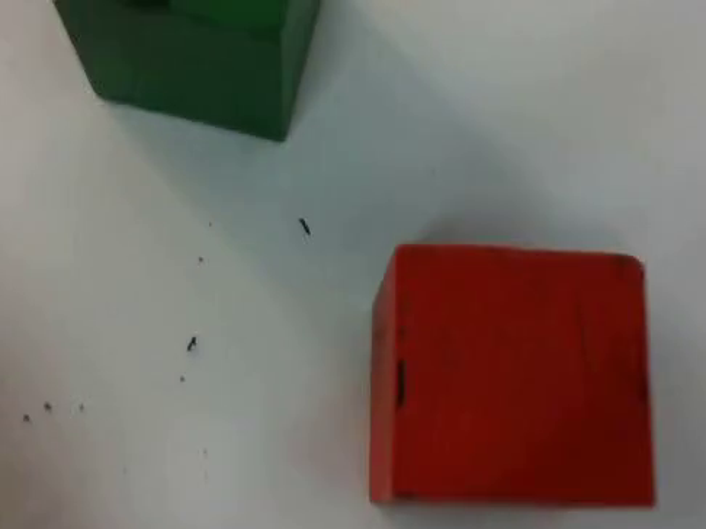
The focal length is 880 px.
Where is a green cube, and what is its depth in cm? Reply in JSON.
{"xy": [214, 61], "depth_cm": 19.2}
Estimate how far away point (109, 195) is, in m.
0.220
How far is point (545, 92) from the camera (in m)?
0.235
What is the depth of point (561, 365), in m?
0.169
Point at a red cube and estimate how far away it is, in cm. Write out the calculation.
Pixel: (512, 352)
Edge pixels: (512, 501), (516, 249)
Apparent size = √((516 - 512)² + (501 - 249)²) = 252 px
Physical size ≈ 5.0 cm
Depth = focal length × physical size / apparent size = 880 × 5.0 / 252 = 17.5 cm
